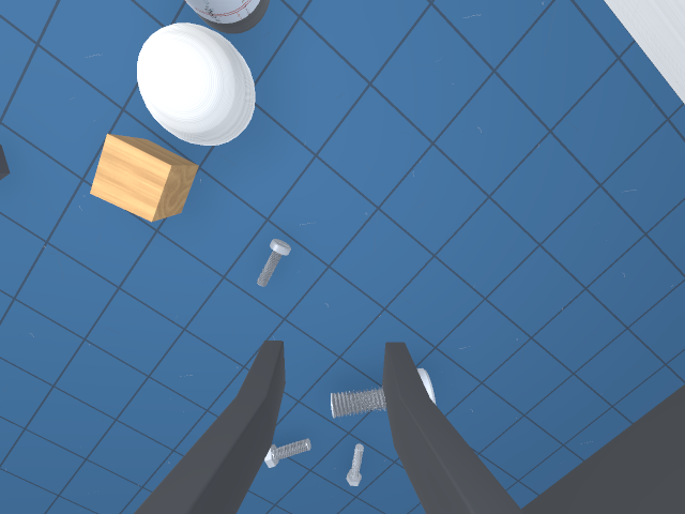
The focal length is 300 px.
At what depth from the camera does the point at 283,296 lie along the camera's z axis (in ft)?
0.806

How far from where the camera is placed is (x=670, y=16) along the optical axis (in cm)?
39.8

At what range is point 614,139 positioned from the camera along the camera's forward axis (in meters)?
0.218

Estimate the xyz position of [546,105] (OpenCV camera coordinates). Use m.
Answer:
(0.141, -0.105, 0.210)

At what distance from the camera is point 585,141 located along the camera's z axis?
21.8 cm

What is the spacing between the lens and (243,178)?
0.219 meters

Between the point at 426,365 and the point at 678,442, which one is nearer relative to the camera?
the point at 426,365

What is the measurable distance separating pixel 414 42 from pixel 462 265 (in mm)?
160

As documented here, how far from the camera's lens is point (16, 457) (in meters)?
0.285

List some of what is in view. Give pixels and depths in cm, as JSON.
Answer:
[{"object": "cube", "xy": [142, 177], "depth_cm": 18.1}, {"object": "bolt", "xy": [272, 262], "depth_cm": 22.6}, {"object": "ball", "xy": [196, 84], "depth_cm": 14.9}]

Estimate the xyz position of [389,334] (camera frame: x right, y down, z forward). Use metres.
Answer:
(0.040, 0.066, 0.258)

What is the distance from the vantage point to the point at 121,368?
261 millimetres

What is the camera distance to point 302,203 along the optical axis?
225 mm

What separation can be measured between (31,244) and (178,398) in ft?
0.547

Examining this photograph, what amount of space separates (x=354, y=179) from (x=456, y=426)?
0.248 meters

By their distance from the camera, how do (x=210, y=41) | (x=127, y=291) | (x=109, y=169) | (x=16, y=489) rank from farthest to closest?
(x=16, y=489), (x=127, y=291), (x=109, y=169), (x=210, y=41)

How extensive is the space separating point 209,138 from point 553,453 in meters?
0.408

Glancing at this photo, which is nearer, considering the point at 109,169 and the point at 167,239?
the point at 109,169
